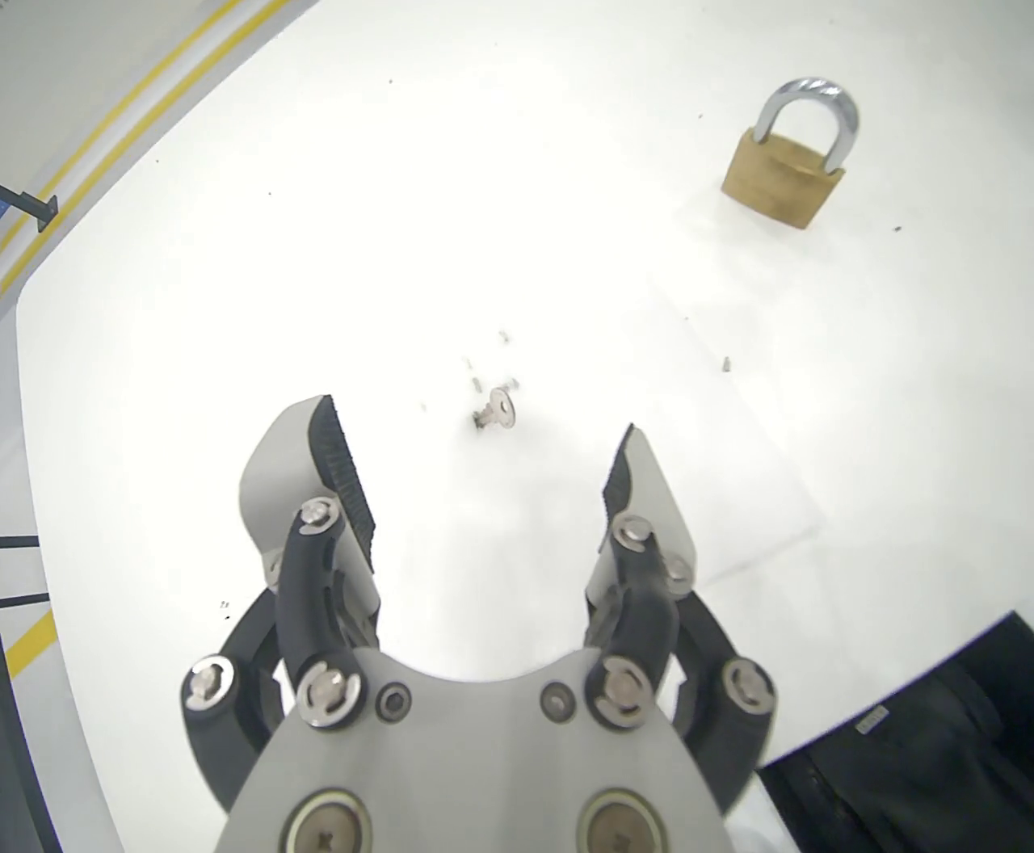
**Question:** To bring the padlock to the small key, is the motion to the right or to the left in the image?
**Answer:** left

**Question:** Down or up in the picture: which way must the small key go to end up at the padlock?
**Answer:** up

